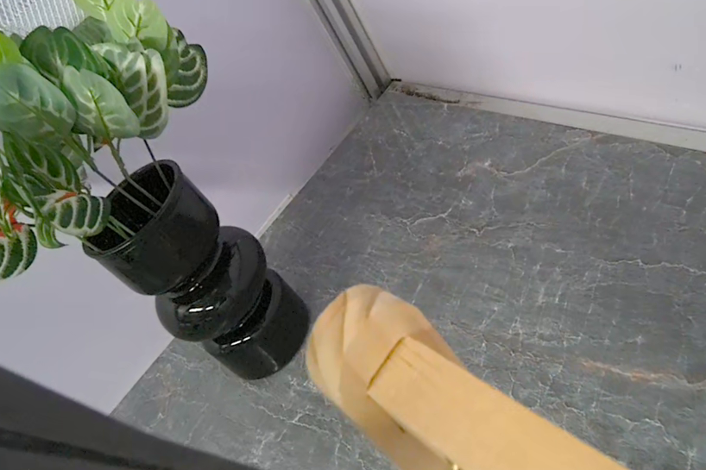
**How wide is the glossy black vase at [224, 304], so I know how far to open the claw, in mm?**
97 mm

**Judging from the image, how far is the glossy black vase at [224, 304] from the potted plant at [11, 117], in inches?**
7.3 in

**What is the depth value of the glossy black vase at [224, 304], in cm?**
47.1 cm

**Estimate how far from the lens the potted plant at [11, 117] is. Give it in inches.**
14.3 in

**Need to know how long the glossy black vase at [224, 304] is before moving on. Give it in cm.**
19.5 cm

